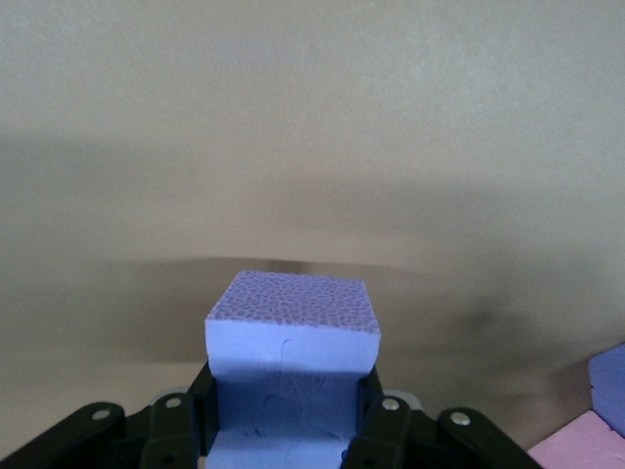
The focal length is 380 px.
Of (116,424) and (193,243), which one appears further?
(193,243)

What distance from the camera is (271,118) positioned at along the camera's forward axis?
196 mm

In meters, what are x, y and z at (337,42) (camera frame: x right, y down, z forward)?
(0.011, -0.099, 0.190)

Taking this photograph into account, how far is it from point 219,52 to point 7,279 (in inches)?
6.41

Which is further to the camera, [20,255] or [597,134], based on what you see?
[597,134]

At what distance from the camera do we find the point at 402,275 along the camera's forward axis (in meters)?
0.24

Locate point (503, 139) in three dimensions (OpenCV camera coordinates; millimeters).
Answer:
(110, -58, 220)

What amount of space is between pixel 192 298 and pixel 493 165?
194 mm

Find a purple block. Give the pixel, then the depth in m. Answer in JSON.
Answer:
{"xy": [291, 337], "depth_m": 0.125}

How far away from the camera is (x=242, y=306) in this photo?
0.443 feet

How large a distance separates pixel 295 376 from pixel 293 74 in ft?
0.47

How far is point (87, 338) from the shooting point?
8.52 inches

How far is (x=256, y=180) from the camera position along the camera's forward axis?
0.669 ft

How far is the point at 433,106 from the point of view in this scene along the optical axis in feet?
0.68

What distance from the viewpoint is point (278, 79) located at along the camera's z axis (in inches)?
7.50

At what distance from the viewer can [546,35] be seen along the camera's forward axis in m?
0.21

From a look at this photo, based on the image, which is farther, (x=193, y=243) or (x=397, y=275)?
(x=397, y=275)

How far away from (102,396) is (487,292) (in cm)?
25.4
